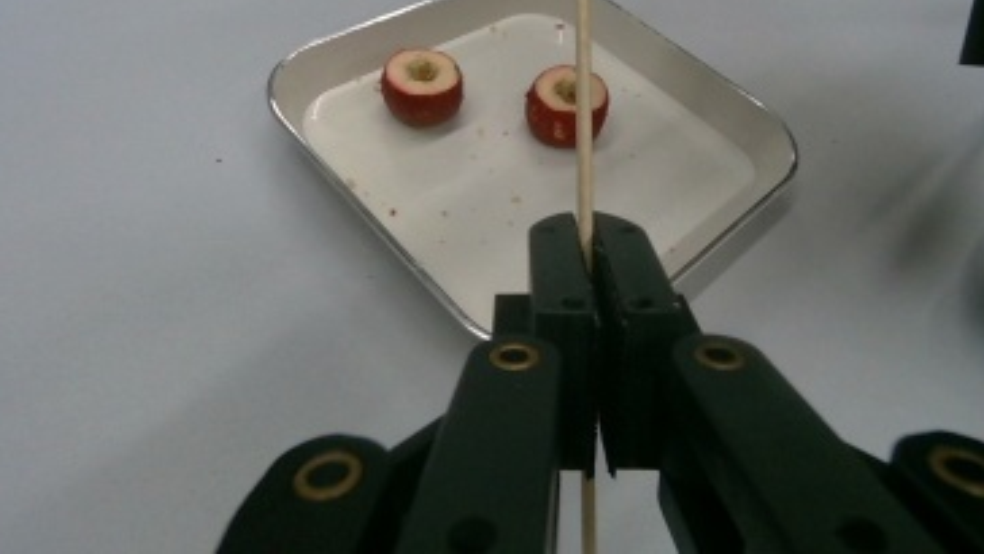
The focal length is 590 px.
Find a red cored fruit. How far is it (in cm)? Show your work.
Pixel: (420, 74)
Edge pixels: (382, 87), (460, 87)
Size in pixels = 460 − 382 = 78 px
Physical size ≈ 2.7 cm
Distance from the camera = focal length × physical size ÷ size in pixels = 590 × 2.7 ÷ 78 = 20.4 cm
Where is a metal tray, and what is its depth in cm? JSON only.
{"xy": [452, 185], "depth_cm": 20.2}
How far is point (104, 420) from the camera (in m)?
0.14
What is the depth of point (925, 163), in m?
0.25
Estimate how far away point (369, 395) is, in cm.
15.7
